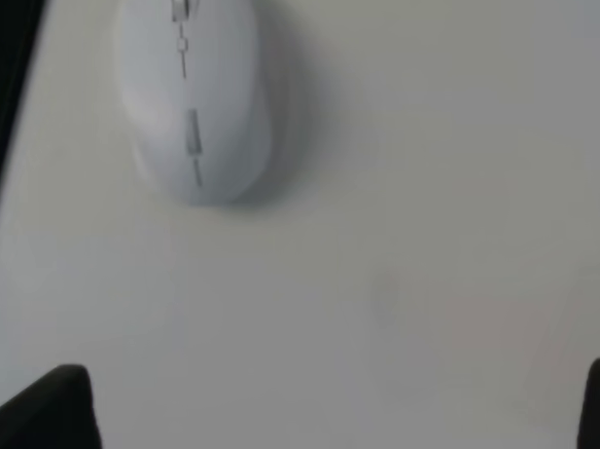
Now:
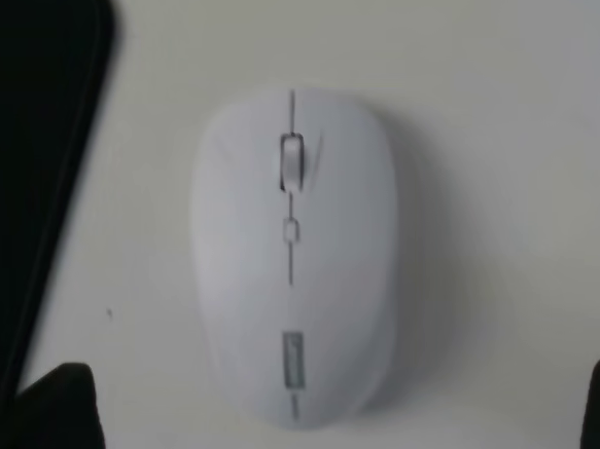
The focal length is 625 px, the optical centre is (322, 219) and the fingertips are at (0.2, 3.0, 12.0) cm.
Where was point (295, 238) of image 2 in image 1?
[185, 48]
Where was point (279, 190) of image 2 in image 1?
[172, 22]
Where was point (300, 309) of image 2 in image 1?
[192, 93]
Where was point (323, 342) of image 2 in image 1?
[213, 116]
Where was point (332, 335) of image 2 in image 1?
[220, 113]
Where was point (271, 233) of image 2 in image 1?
[167, 48]
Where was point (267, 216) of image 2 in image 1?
[164, 38]
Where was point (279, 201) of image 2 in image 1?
[172, 29]
